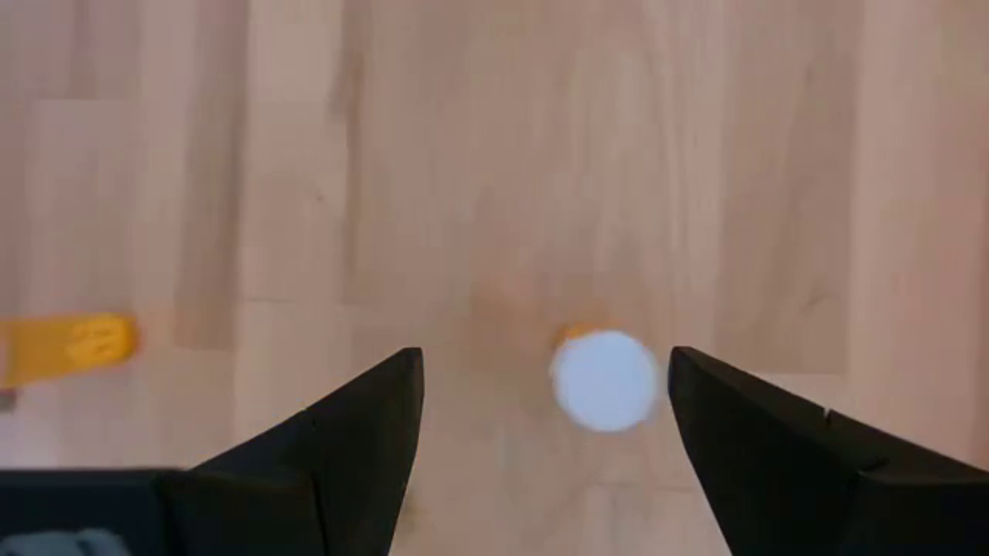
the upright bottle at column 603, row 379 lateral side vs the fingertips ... Right
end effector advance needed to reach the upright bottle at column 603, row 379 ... 0.6 in
